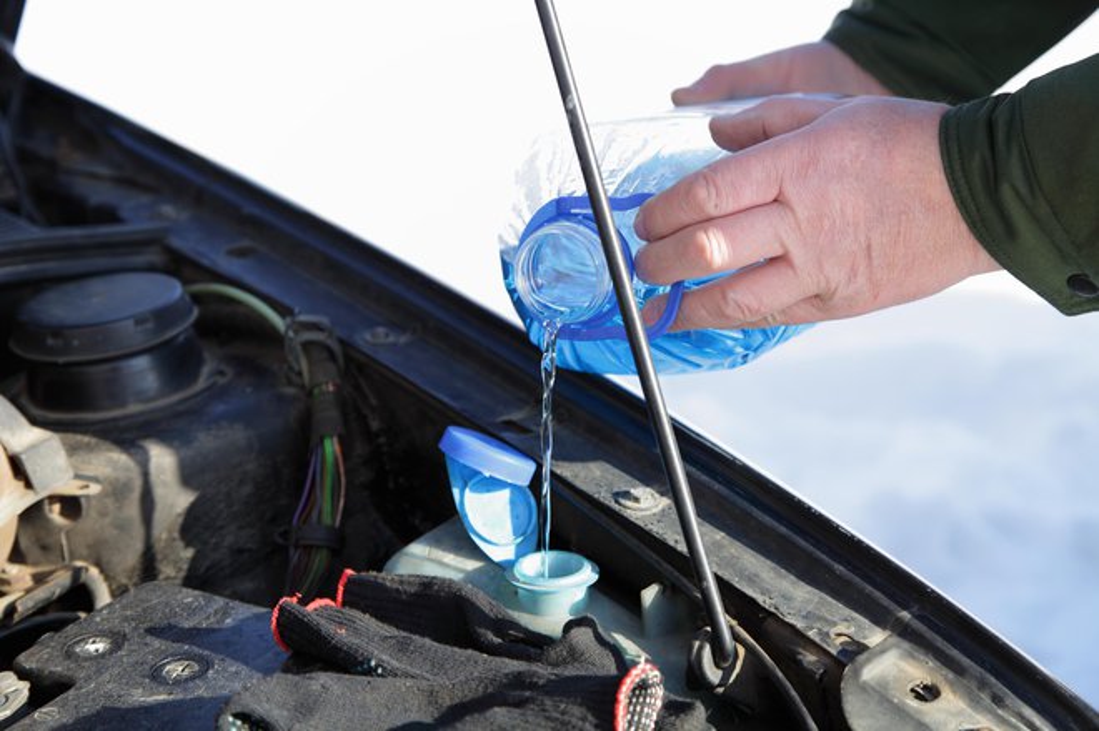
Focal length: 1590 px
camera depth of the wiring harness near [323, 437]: 1.09 meters
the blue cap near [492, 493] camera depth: 0.98 meters
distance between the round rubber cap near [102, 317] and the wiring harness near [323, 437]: 0.17 meters
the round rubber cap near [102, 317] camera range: 1.09 meters
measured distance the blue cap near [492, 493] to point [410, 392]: 0.17 meters
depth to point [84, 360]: 1.09 meters
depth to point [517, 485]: 0.99 meters
